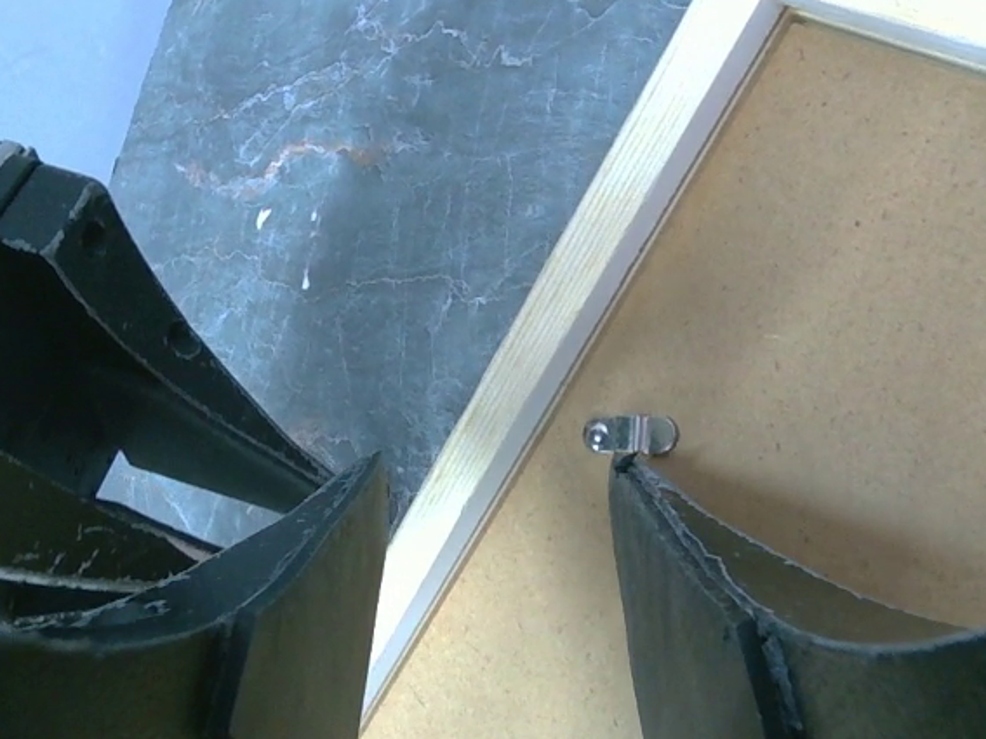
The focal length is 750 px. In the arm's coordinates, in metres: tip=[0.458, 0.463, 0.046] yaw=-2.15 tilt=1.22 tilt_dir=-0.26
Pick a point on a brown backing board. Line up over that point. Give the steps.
Brown backing board: at (926, 226)
Where the gripper would land: (560, 478)
Offset right in the picture ≈ 0.076 m
Offset up in the picture ≈ 0.037 m
Picture right, in the arm's axes = (cos(yaw), sin(yaw)) = (cos(-2.15), sin(-2.15)) = (-0.547, -0.837)
Picture up, in the arm's axes = (-sin(yaw), cos(yaw)) = (0.837, -0.547)
Move = offset right × picture right + offset up × picture up = 0.076 × (-0.547, -0.837) + 0.037 × (0.837, -0.547) = (-0.011, -0.084) m
Goal = tip + move = (0.458, 0.463) + (-0.011, -0.084) = (0.447, 0.379) m
Distance to move = √((-0.011)² + (-0.084)²) = 0.085 m
Already lined up (within 0.02 m)? 0.085 ≥ 0.02, so no
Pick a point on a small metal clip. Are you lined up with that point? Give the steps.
Small metal clip: at (619, 435)
Where the gripper would land: (560, 478)
Offset right in the picture ≈ 0.016 m
Offset up in the picture ≈ 0.008 m
Picture right, in the arm's axes = (cos(yaw), sin(yaw)) = (cos(-2.15), sin(-2.15)) = (-0.547, -0.837)
Picture up, in the arm's axes = (-sin(yaw), cos(yaw)) = (0.837, -0.547)
Move = offset right × picture right + offset up × picture up = 0.016 × (-0.547, -0.837) + 0.008 × (0.837, -0.547) = (-0.002, -0.018) m
Goal = tip + move = (0.458, 0.463) + (-0.002, -0.018) = (0.456, 0.445) m
Distance to move = √((-0.002)² + (-0.018)²) = 0.018 m
Lined up (within 0.02 m)? 0.018 < 0.02, so yes
